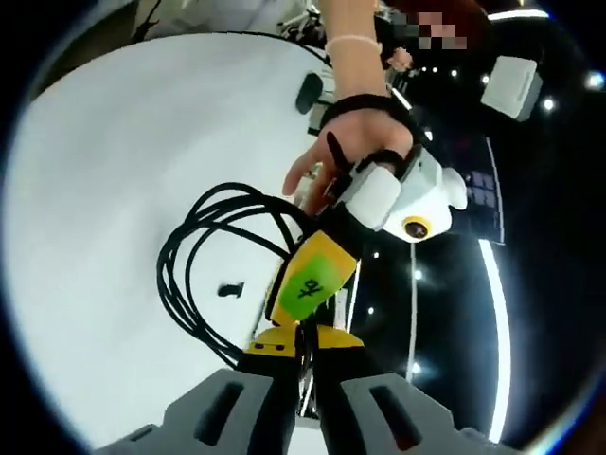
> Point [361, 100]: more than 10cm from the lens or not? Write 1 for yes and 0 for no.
1
